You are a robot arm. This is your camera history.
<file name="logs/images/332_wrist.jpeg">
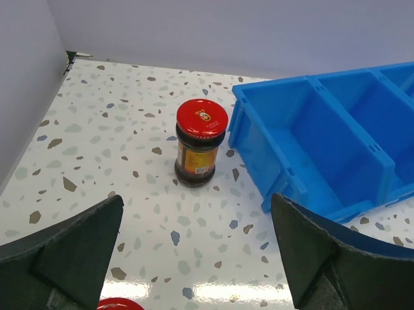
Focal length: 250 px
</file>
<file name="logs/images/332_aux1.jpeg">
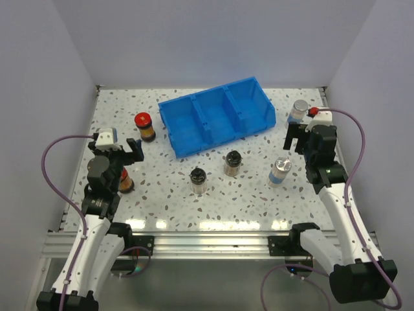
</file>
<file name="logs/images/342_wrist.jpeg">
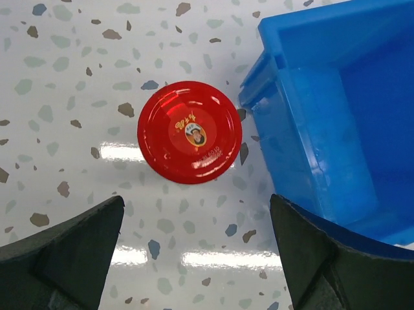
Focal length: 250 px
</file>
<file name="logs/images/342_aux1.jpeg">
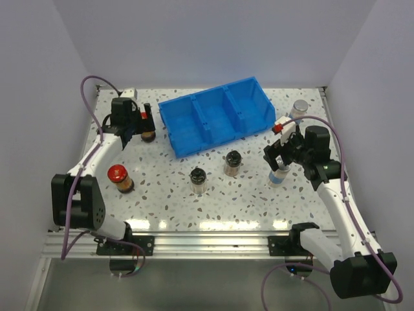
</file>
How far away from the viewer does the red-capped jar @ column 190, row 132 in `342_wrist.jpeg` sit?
15.6 cm
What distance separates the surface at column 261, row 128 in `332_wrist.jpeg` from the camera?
35.1 cm
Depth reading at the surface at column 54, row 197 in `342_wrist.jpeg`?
26.6 cm
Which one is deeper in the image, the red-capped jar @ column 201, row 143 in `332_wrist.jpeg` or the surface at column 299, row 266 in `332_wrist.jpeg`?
The red-capped jar @ column 201, row 143 in `332_wrist.jpeg`
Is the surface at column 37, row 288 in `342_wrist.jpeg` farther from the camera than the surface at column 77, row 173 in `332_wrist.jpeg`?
No
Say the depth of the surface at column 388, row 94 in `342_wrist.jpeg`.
26.2 cm
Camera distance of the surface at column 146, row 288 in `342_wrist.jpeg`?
27.3 cm
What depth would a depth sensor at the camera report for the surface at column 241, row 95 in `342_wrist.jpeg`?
28.8 cm
